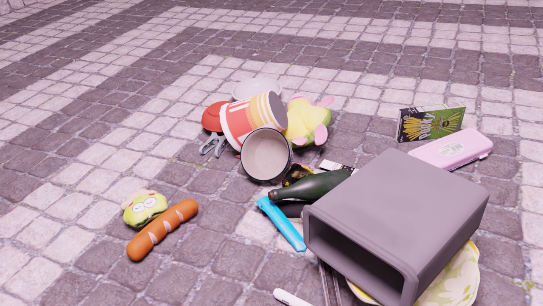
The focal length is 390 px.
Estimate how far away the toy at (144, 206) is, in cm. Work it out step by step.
Endpoints: (124, 222), (162, 194)
True span ≈ 9.7 cm
Apparent span = √((162 - 124)² + (222 - 194)²) = 47 px
Depth = focal length · true span / apparent span = 390 · 9.7 / 47 = 80.5 cm
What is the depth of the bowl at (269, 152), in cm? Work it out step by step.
Endpoints: (265, 127), (265, 182)
True span ≈ 12.0 cm
Apparent span = 182 - 127 = 55 px
Depth = focal length · true span / apparent span = 390 · 12.0 / 55 = 85.1 cm
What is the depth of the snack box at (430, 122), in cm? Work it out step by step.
Endpoints: (397, 125), (463, 117)
True span ≈ 15.9 cm
Apparent span = √((463 - 397)² + (125 - 117)²) = 66 px
Depth = focal length · true span / apparent span = 390 · 15.9 / 66 = 94.0 cm
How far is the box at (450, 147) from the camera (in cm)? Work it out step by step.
Endpoints: (407, 153), (493, 143)
True span ≈ 19.1 cm
Apparent span = √((493 - 407)² + (153 - 143)²) = 87 px
Depth = focal length · true span / apparent span = 390 · 19.1 / 87 = 85.6 cm
